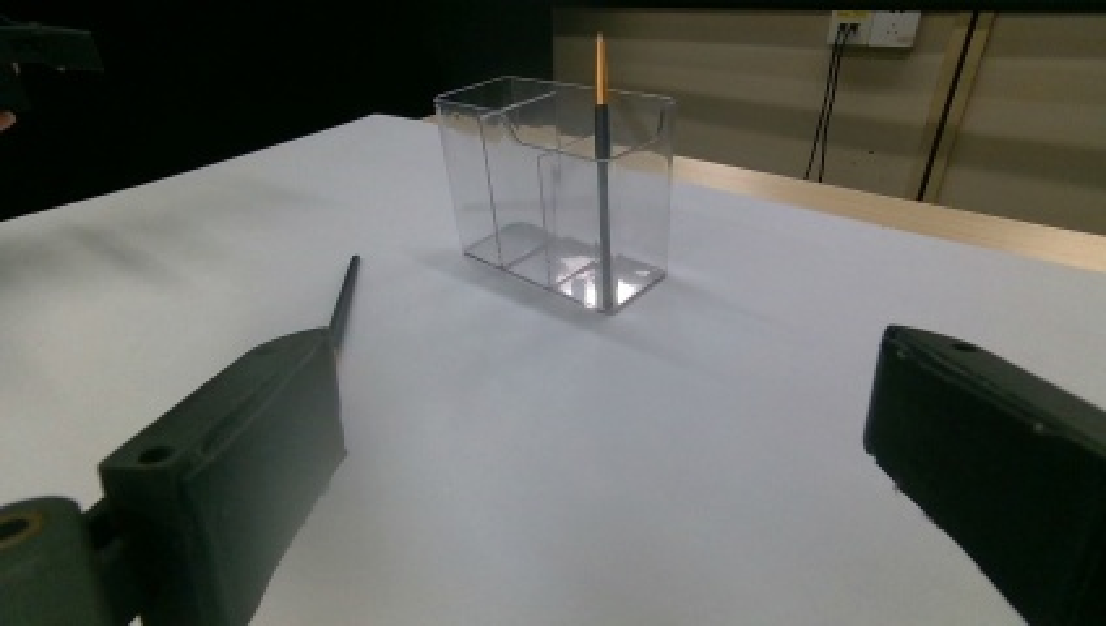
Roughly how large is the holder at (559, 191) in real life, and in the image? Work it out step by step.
Actual span ≈ 11.8 cm
Edges: (547, 288), (556, 85)
Span in pixels = sqrt((556 - 547)^2 + (288 - 85)^2) = 203 px
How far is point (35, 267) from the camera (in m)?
0.41
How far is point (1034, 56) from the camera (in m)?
1.09
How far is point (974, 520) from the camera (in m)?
0.07
